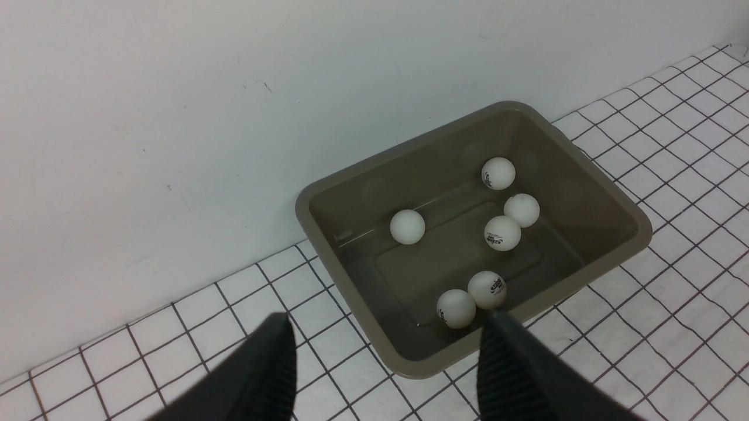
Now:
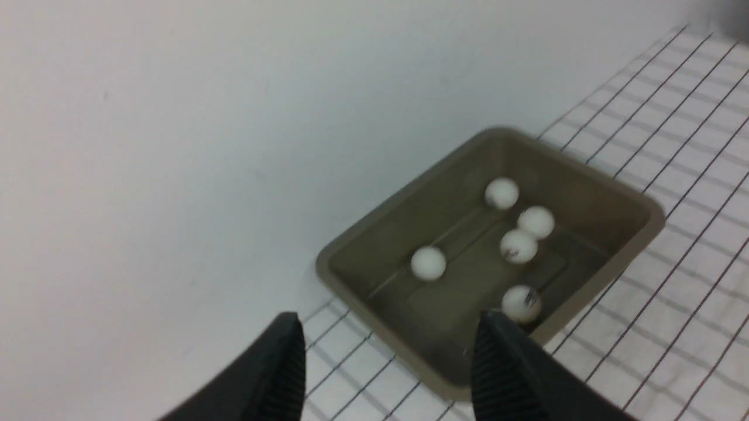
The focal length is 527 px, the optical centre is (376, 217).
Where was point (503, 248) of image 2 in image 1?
[488, 231]
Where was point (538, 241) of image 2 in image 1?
[521, 231]
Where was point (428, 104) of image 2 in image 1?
[452, 63]
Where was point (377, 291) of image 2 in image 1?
[349, 243]
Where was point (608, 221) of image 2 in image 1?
[593, 226]
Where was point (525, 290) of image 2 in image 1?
[495, 277]
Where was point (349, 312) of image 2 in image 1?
[316, 257]
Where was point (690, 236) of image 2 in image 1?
[665, 261]
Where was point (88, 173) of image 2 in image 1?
[85, 35]
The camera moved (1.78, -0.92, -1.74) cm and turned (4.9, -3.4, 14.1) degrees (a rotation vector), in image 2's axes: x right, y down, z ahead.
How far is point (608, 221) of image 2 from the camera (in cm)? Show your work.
Match in image 1: (593, 226)
Lens distortion: small
Corrected for the turn = (593, 226) rotated by (-4.9, 3.4, -14.1) degrees = (632, 213)
Parallax in x = 632 - 608 = 24 px
Pixels from centre = 632 - 376 = 256 px
Depth = (focal length * move right - pixels from centre * move ahead) / parallax = (527 * 1.78 - 256 * (-1.74)) / 24 = (938.06 - (-445.44)) / 24 = 1383.5 / 24 = 57.6 cm
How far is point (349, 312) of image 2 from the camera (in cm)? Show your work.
Match in image 1: (316, 257)
Lens distortion: small
Corrected for the turn = (316, 257) rotated by (-4.9, 3.4, -14.1) degrees = (364, 312)
Parallax in x = 364 - 349 = 15 px
Pixels from centre = 364 - 376 = -12 px
Depth = (focal length * move right - pixels from centre * move ahead) / parallax = (527 * 1.78 - (-12) * (-1.74)) / 15 = (938.06 - 20.88) / 15 = 917.18 / 15 = 61.1 cm
